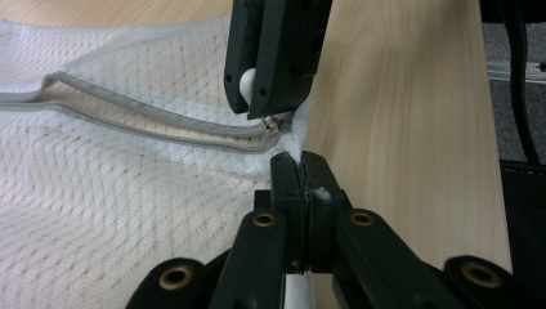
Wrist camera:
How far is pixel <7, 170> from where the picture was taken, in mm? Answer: The z-distance from the camera to pixel <7, 170> is 145 mm.
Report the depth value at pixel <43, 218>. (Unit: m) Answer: Measured from the camera, pixel <43, 218> is 0.131 m away.
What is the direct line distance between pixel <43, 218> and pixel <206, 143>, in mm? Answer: The real-world distance between pixel <43, 218> and pixel <206, 143> is approximately 84 mm.
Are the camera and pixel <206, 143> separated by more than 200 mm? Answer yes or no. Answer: No.
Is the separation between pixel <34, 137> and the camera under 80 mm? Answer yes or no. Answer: No.
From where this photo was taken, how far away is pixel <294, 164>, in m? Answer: Pixel <294, 164> is at a depth of 0.096 m.
